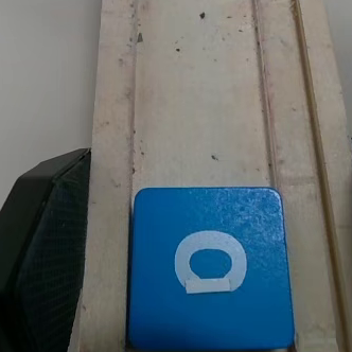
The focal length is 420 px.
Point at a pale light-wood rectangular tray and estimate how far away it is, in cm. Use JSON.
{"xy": [207, 39], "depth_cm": 11.5}
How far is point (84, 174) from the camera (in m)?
0.10
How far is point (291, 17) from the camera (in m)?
0.12
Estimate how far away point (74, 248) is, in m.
0.08
